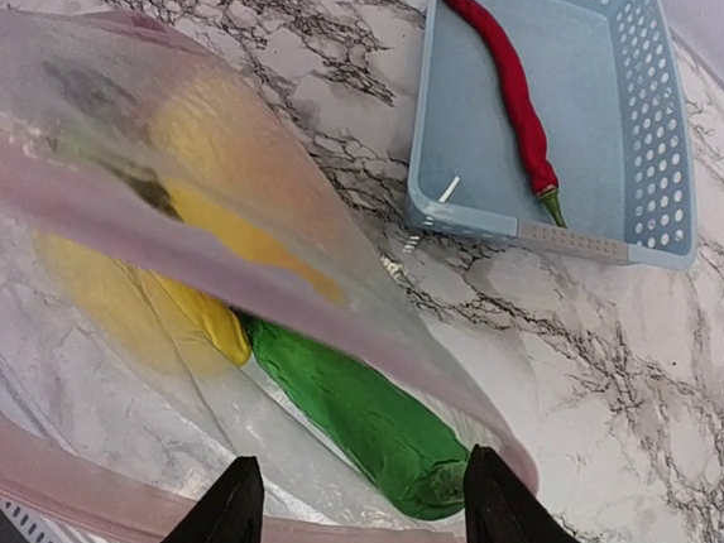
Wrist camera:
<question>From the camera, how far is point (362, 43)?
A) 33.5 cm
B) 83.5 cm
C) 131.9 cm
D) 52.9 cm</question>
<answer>A</answer>
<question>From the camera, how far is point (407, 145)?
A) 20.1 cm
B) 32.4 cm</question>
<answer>B</answer>
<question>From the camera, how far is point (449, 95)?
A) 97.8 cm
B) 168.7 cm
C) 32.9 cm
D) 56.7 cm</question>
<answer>C</answer>
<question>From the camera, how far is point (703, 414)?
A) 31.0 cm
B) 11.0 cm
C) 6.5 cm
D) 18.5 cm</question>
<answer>A</answer>
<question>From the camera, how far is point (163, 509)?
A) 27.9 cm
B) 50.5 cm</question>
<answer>A</answer>
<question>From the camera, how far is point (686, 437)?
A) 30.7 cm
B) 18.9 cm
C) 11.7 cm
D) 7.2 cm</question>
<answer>A</answer>
